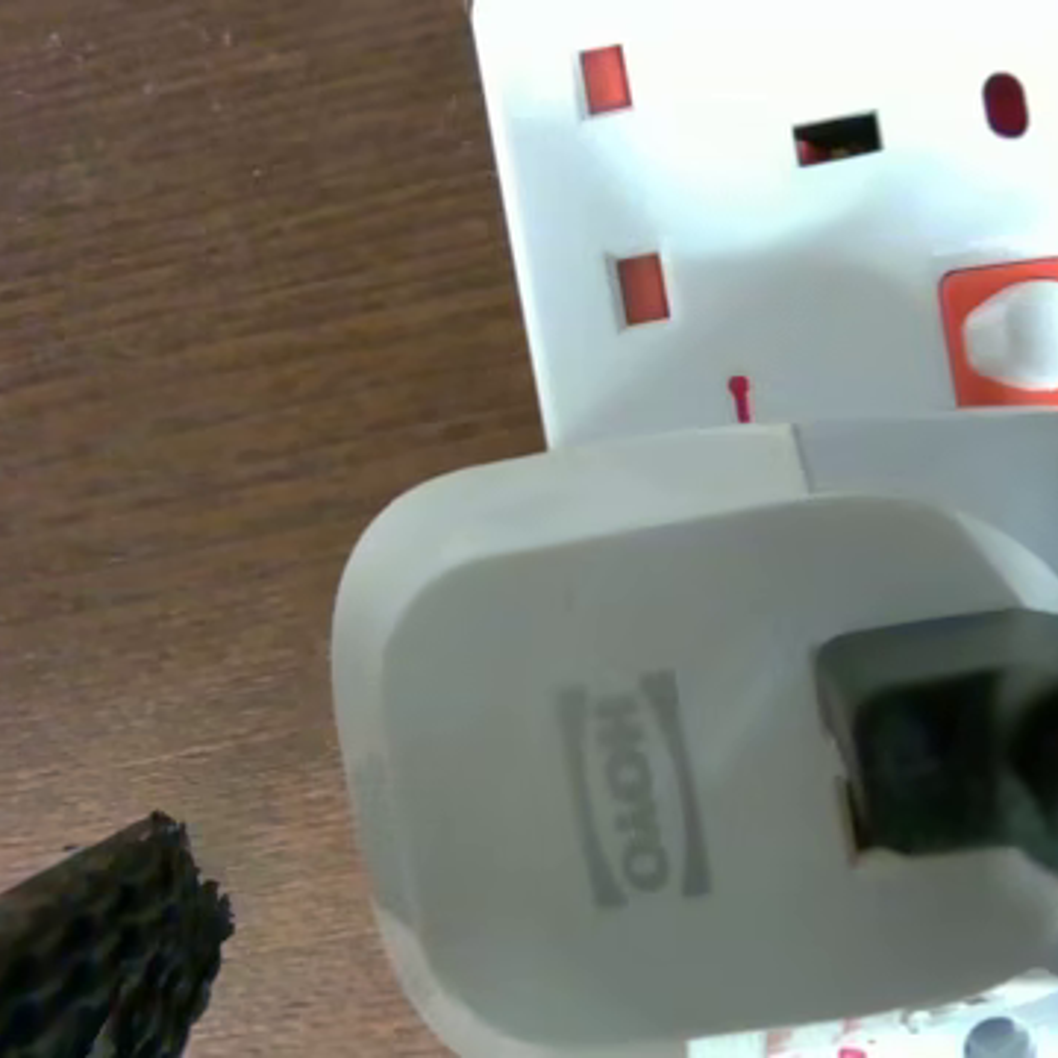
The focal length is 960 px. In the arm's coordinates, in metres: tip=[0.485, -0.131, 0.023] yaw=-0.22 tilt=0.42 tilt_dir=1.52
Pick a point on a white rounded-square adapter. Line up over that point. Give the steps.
White rounded-square adapter: pixel (612, 648)
Where the gripper would land: (662, 875)
Error right in the picture ~ -0.002 m
Error up in the picture ~ 0.026 m
Picture right, in the arm's axes = (cos(yaw), sin(yaw)) = (cos(-0.22), sin(-0.22)) = (0.976, -0.218)
Picture up, in the arm's axes = (-sin(yaw), cos(yaw)) = (0.218, 0.976)
Move = error right * picture right + error up * picture up = -0.002 * (0.976, -0.218) + 0.026 * (0.218, 0.976) = (0.004, 0.026) m
Goal = tip + move = (0.485, -0.131) + (0.004, 0.026) = (0.489, -0.105) m
Distance to move = sqrt(0.004**2 + 0.026**2) = 0.026 m
Lined up before the move (within 0.02 m)? 0.026 >= 0.02, so no
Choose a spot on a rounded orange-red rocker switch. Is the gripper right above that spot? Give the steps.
Rounded orange-red rocker switch: pixel (1030, 333)
Where the gripper would land: (662, 875)
Error right in the picture ~ 0.040 m
Error up in the picture ~ 0.056 m
Picture right, in the arm's axes = (cos(yaw), sin(yaw)) = (cos(-0.22), sin(-0.22)) = (0.976, -0.218)
Picture up, in the arm's axes = (-sin(yaw), cos(yaw)) = (0.218, 0.976)
Move = error right * picture right + error up * picture up = 0.040 * (0.976, -0.218) + 0.056 * (0.218, 0.976) = (0.051, 0.046) m
Goal = tip + move = (0.485, -0.131) + (0.051, 0.046) = (0.536, -0.085) m
Distance to move = sqrt(0.051**2 + 0.046**2) = 0.069 m
Lined up (within 0.02 m)? 0.069 >= 0.02, so no
